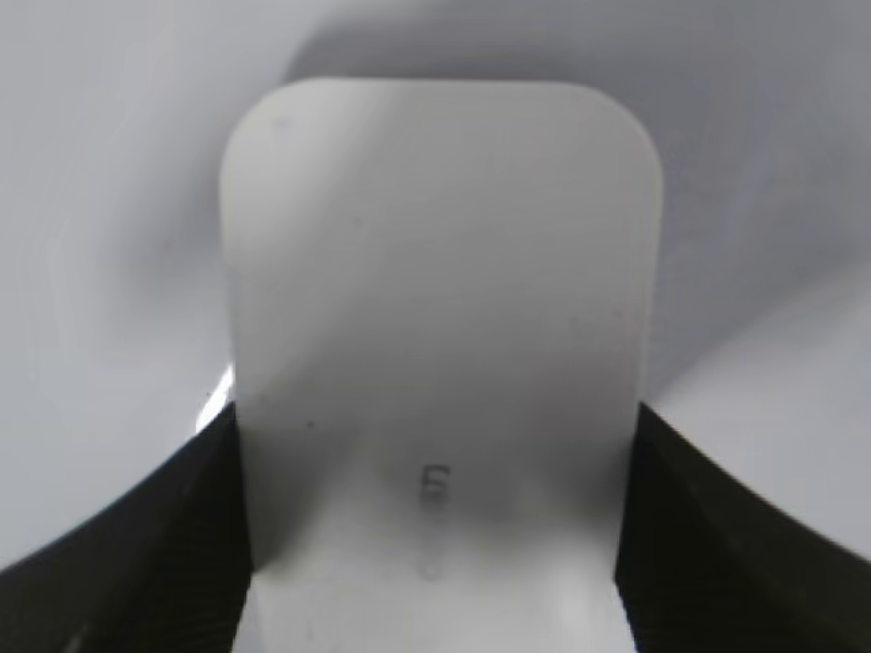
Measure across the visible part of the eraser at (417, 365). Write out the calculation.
Real span ≈ 6.2 cm
Endpoints: (234, 365), (643, 365)
Span in pixels = 643 - 234 = 409 px
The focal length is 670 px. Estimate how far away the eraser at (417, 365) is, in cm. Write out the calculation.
Depth = focal length · real span / span in pixels = 670 · 6.2 / 409 = 10.2 cm
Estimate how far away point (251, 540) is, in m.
0.11
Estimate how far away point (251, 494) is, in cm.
10.5
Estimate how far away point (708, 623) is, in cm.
7.8
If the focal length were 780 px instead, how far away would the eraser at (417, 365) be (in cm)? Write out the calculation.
Depth = focal length · real span / span in pixels = 780 · 6.2 / 409 = 11.8 cm
